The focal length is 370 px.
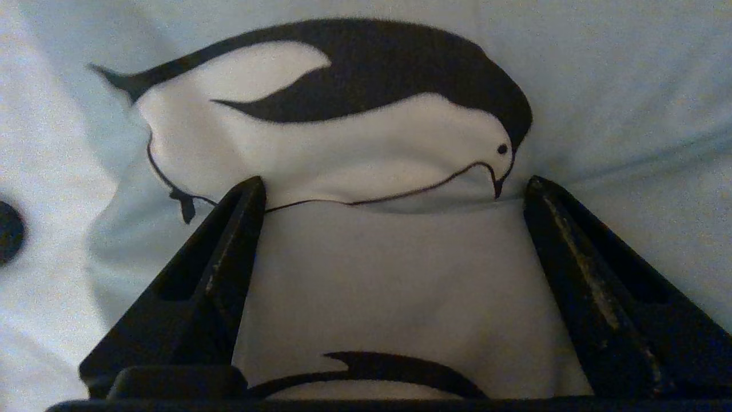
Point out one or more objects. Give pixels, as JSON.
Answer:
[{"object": "penguin pillow", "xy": [389, 275]}]

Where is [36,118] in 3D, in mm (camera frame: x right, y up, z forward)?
(-258, 70, 290)

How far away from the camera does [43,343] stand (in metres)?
0.270

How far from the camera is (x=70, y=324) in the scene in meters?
0.273

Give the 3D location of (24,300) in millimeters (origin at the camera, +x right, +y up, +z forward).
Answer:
(-251, -68, 273)

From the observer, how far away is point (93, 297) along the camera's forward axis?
276 millimetres

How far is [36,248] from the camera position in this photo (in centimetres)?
27.8

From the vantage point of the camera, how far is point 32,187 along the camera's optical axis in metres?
0.283

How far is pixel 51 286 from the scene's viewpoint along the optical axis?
27.5cm

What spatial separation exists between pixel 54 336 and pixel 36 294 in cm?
3.4

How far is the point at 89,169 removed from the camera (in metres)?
0.287

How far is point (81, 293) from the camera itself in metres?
0.276
